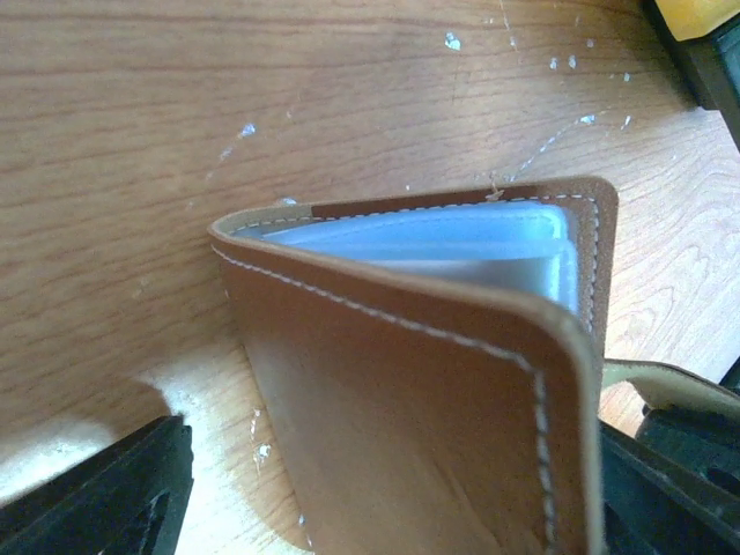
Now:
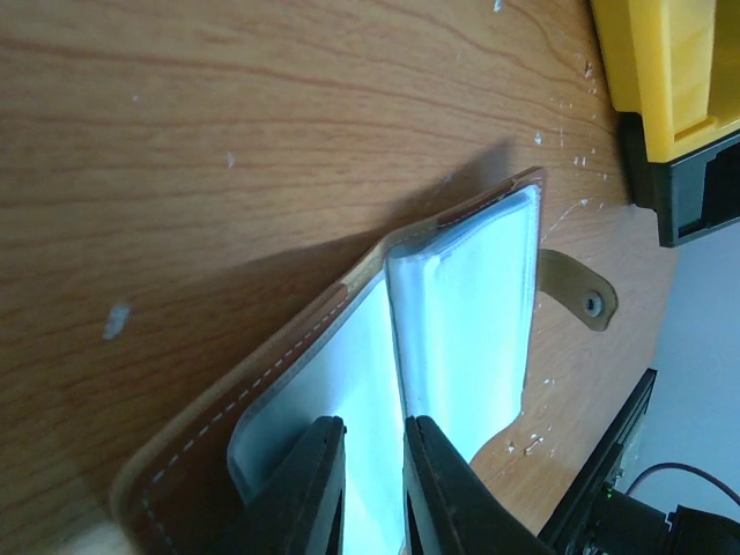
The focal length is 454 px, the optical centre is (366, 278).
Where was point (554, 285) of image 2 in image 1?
hidden
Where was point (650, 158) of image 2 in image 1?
[678, 36]
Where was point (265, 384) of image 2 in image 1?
moved
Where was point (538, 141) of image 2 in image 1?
[454, 45]
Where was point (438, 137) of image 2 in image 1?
[196, 71]
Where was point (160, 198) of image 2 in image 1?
out of view
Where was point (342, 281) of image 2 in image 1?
moved
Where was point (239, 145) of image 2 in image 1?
out of view
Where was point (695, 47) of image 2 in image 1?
out of view
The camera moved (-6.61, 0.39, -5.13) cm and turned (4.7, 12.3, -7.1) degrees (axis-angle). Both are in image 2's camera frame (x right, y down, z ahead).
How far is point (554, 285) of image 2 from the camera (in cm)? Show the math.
Match in image 1: hidden, so can't triangulate
Depth: about 18.6 cm
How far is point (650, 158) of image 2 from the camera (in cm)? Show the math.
Match in image 1: (678, 36)
Lens distortion: small
With the camera's turn undone = (678, 36) rotated by (-4.7, -12.3, 7.1) degrees = (564, 134)
Parallax in x = 564 - 650 = -86 px
Pixels from centre = 564 - 366 = 198 px
Depth = (focal length * move right - pixels from centre * move ahead) / parallax = (454 * (-6.61) - 198 * (-5.13)) / (-86) = (-3000.94 - (-1015.74)) / (-86) = -1985.2 / (-86) = 23.1 cm
